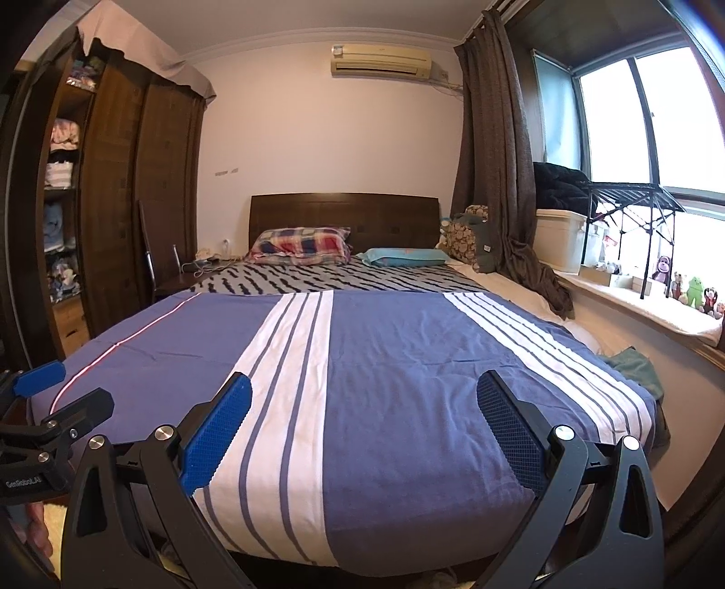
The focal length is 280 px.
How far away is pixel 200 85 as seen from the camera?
1.52m

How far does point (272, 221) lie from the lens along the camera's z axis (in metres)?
2.00

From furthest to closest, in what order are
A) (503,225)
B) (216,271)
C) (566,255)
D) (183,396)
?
(216,271)
(503,225)
(566,255)
(183,396)

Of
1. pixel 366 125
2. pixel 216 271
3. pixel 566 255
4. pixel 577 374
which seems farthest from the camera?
pixel 366 125

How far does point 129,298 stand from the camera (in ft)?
4.26

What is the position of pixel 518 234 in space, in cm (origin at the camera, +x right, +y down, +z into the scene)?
(89.8, -36.3, 138.4)

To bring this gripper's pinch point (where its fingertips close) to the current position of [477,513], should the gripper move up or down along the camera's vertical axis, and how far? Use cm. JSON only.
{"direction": "down", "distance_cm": 23.2}

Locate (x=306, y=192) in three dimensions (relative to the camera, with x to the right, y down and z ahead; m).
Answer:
(-0.424, -0.816, 2.030)

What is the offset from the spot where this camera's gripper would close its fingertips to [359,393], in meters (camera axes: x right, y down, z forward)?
(-0.005, 0.125, 0.326)

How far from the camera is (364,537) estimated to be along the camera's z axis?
24.2 cm

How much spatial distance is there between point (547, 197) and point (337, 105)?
1.69 meters

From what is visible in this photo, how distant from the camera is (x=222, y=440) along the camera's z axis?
0.08 meters

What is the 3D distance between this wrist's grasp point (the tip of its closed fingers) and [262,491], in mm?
264

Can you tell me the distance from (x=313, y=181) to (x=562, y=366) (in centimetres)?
201.9

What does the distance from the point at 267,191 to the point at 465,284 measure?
1633mm

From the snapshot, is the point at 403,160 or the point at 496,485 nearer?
the point at 496,485

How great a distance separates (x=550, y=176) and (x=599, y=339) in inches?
37.91

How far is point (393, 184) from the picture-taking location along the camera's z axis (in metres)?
2.04

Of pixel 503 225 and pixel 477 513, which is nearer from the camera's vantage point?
pixel 477 513

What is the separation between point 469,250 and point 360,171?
1023mm

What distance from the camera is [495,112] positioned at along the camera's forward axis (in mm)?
1299

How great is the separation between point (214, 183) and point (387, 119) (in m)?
1.52

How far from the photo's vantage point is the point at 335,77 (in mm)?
1770

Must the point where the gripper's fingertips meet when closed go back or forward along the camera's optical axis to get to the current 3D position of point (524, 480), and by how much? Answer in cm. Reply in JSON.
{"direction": "back", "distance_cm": 6.6}

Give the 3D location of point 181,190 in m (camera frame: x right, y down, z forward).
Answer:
(-1.447, -0.860, 1.780)

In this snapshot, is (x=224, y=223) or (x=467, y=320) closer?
(x=467, y=320)

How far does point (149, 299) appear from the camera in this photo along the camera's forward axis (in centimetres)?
143.7
